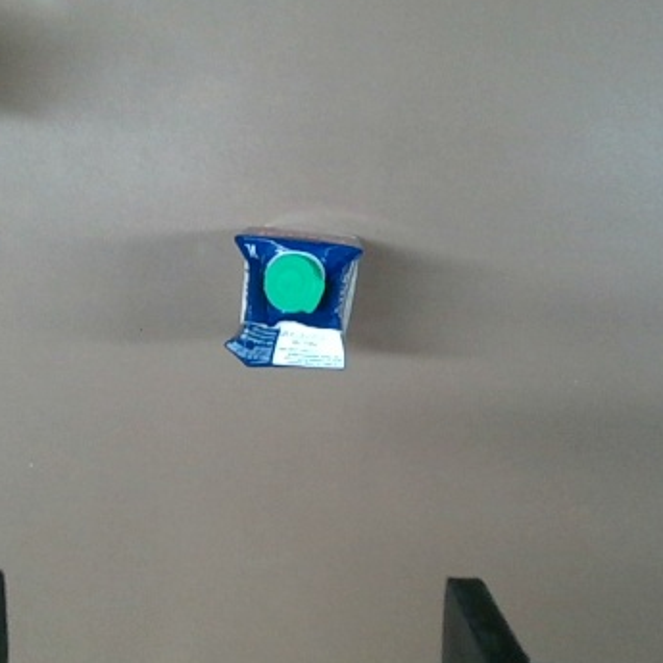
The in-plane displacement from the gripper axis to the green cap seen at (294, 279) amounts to 2.1 centimetres right and 7.2 centimetres up.
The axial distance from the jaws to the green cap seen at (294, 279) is 23.6 centimetres.
